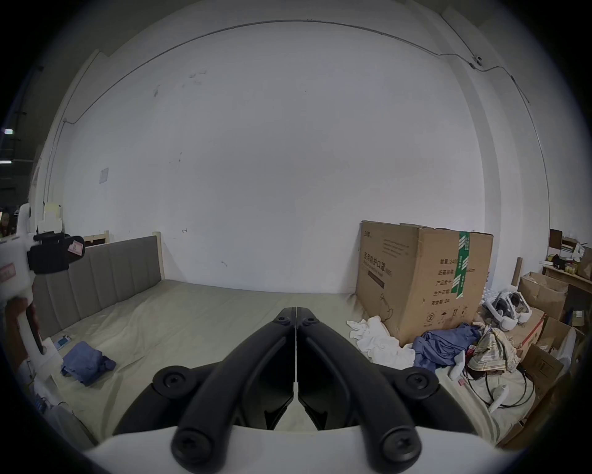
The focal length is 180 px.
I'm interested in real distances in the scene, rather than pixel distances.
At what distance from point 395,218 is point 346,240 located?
0.392 metres

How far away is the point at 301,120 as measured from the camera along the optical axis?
3.403ft

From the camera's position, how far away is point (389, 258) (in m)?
0.704

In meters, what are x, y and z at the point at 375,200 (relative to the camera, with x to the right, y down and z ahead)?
(0.533, -0.253, 1.089)

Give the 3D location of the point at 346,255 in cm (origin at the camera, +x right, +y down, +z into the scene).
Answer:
(34.1, 12.3, 114.1)

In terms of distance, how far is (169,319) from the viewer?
0.656m

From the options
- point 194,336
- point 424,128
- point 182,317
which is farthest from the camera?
point 424,128

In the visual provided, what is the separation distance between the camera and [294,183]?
1.091 metres

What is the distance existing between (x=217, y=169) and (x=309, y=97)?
0.848 meters

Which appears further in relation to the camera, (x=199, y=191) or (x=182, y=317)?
(x=199, y=191)

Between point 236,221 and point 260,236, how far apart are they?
195mm

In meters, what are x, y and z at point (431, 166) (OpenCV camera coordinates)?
(1.071, -0.564, 1.040)

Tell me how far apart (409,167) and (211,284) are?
171.0cm

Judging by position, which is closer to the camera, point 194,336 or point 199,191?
point 194,336

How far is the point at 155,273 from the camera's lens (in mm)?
1063

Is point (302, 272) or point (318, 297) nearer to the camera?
point (318, 297)

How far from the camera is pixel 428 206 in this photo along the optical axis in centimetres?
108.1

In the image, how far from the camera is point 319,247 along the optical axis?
1.138 m

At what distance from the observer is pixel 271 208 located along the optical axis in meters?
1.115

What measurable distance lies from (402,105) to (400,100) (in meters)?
0.053

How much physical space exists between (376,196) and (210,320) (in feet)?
4.031

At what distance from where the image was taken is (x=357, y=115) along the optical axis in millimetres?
1017

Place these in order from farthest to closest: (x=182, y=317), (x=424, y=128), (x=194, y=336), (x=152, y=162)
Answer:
(x=152, y=162)
(x=424, y=128)
(x=182, y=317)
(x=194, y=336)
